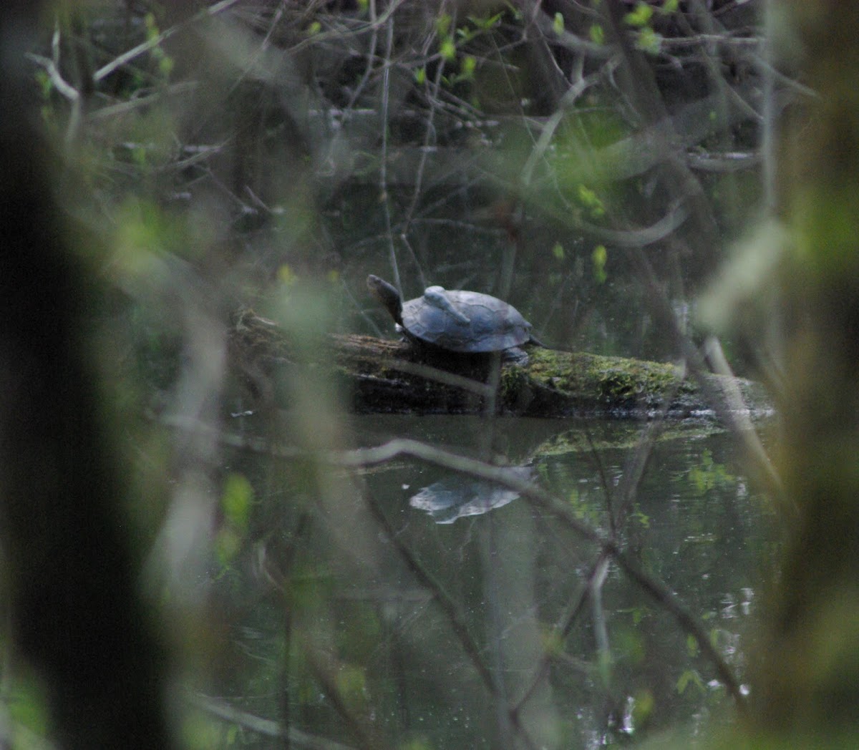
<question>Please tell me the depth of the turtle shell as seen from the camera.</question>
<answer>Roughly 255 centimeters</answer>
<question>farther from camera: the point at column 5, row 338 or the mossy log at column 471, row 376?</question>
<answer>The mossy log at column 471, row 376</answer>
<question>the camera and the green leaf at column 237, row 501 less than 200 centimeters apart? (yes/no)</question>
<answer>Yes</answer>
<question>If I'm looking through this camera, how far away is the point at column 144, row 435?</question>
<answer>Roughly 103 centimeters</answer>
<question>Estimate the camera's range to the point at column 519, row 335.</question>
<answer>Roughly 249 centimeters</answer>
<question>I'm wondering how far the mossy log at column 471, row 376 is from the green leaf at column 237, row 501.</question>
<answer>Roughly 151 centimeters</answer>
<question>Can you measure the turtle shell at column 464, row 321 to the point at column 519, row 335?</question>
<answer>Roughly 11 centimeters</answer>
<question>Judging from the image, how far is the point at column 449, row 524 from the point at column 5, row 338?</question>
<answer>Roughly 105 centimeters</answer>
